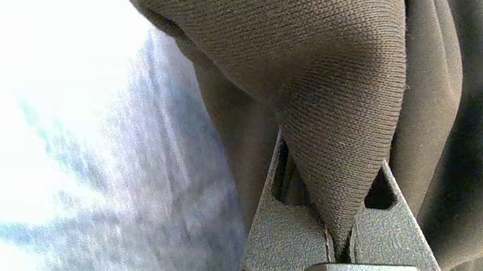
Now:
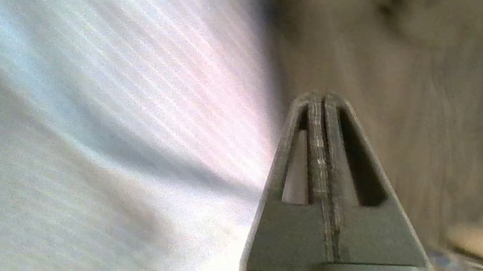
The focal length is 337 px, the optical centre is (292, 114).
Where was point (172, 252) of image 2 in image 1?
out of view
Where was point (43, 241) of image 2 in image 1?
out of view
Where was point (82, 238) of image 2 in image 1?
out of view
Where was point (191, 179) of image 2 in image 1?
out of view
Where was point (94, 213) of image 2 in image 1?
out of view
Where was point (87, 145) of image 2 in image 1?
out of view
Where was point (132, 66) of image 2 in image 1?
out of view
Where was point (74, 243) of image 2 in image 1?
out of view
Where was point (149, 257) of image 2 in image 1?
out of view
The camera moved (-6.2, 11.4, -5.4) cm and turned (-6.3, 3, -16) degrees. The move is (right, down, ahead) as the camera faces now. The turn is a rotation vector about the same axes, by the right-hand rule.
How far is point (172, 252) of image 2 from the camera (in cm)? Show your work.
In image 1: out of view, so can't triangulate
Estimated depth ~ 22.5 cm
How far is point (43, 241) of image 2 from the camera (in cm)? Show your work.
In image 1: out of view, so can't triangulate
Estimated depth ~ 19.6 cm
